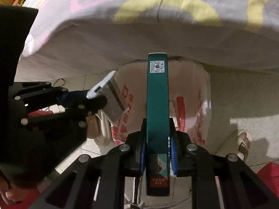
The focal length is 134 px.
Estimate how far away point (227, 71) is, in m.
0.465
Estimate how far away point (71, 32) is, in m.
0.114
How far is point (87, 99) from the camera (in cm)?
13.1
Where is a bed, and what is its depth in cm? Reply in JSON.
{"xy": [190, 43], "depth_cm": 15.8}
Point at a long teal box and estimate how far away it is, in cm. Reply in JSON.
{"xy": [158, 103], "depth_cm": 9.6}
